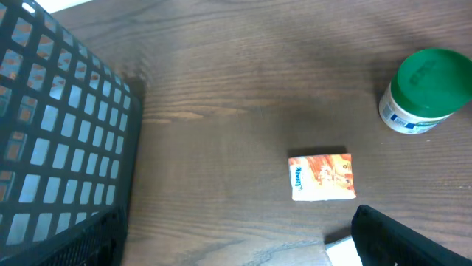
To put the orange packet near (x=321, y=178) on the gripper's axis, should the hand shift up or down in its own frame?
down

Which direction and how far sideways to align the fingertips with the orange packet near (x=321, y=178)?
right: 9.9cm

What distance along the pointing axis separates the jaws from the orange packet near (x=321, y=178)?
around 15.7cm

